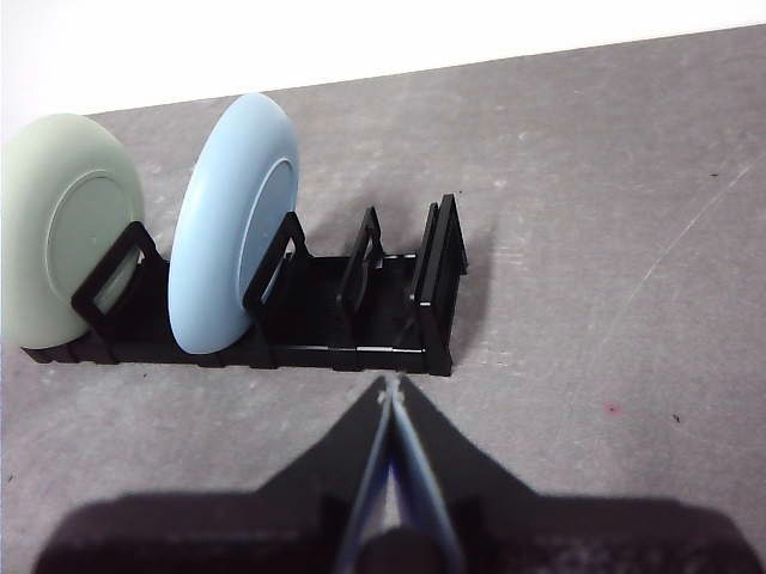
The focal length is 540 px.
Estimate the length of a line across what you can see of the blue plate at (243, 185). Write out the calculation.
Real size ~ 18.2 cm
Edge pixels: (184, 349), (276, 104)
Apparent size = sqrt((276 - 184)**2 + (349 - 104)**2) = 262 px
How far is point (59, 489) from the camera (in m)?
0.404
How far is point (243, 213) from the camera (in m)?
0.340
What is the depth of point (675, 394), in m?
0.345
